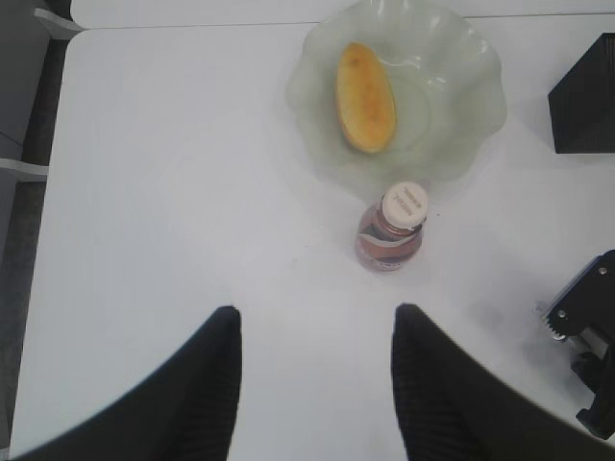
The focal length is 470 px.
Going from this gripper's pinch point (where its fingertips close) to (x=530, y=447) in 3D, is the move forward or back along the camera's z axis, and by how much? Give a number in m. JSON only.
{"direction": "back", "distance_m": 0.057}

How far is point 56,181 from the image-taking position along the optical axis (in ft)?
1.735

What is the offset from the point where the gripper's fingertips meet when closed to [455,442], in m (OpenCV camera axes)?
(0.021, 0.004, -0.046)

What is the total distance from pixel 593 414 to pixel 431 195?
0.793ft

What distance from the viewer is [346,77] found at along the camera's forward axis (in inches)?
18.69

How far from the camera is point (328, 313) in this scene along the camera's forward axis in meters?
0.475

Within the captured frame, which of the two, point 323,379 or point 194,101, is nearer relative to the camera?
point 323,379

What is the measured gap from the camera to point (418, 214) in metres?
0.329

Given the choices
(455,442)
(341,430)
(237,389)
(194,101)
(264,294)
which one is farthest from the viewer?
(194,101)

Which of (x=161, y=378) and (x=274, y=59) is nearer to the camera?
(x=161, y=378)

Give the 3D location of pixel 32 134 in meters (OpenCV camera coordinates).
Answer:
(-0.775, -0.223, 1.339)

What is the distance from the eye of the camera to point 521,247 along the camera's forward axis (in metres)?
0.484

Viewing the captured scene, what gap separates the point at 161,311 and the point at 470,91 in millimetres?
394

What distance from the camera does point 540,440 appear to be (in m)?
0.065

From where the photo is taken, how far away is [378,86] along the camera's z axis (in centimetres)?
46.9

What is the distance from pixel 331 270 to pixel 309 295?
1.32 inches

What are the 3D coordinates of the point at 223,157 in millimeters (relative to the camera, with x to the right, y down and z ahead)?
(-94, -63, 525)

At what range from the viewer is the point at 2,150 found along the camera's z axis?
1.200 meters

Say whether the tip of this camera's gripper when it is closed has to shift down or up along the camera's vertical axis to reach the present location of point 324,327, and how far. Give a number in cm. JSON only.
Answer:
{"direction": "down", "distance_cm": 8.2}

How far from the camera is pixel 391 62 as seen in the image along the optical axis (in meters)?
0.540

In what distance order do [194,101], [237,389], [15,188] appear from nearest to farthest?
1. [237,389]
2. [194,101]
3. [15,188]

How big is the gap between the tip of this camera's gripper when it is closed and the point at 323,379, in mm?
363

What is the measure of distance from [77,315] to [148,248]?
0.317 feet

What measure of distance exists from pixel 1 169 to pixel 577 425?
1.309 metres

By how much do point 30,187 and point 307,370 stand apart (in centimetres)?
118.1

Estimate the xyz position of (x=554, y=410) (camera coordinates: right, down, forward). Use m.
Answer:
(0.229, 0.183, 0.443)

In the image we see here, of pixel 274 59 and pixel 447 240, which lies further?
pixel 274 59
